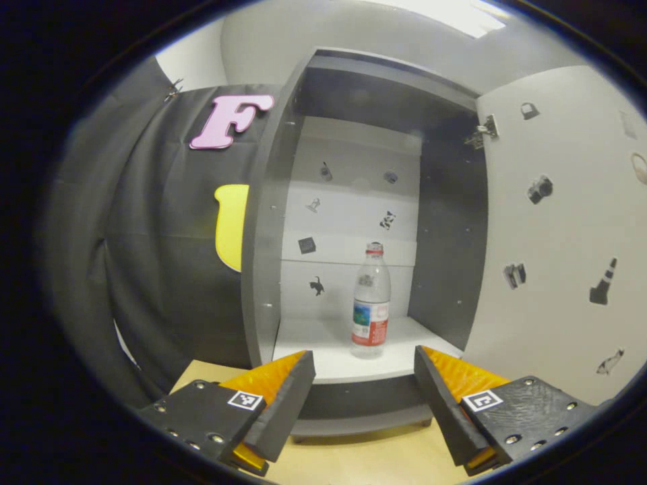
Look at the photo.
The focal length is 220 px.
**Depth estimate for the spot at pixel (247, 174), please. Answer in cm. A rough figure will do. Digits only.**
68

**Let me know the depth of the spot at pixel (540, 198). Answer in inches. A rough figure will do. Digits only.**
7

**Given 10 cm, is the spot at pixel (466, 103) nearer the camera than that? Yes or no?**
No

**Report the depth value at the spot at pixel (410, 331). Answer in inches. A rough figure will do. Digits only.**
18

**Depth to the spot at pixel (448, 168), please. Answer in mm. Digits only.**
414

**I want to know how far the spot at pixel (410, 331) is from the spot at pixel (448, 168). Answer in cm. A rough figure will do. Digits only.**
46

